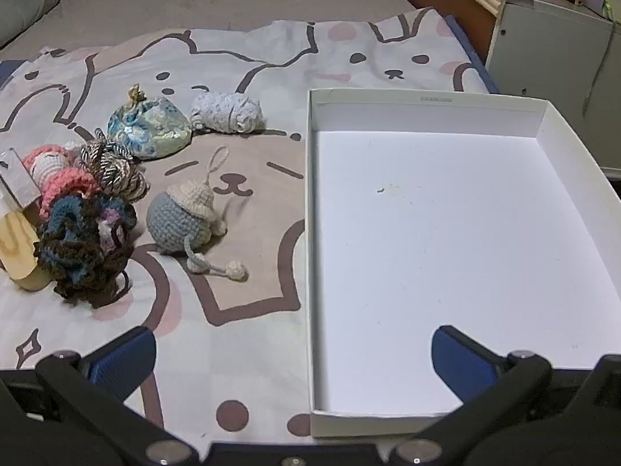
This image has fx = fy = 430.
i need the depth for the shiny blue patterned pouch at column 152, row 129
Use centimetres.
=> The shiny blue patterned pouch at column 152, row 129 sits about 41.1 cm away.
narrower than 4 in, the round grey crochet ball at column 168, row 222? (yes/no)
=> yes
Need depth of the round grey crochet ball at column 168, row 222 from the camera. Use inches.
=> Approximately 12.1 in.
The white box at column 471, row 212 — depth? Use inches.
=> Approximately 13.8 in.
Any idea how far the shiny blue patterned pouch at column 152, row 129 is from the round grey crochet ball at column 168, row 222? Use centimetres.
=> Roughly 15.0 cm.
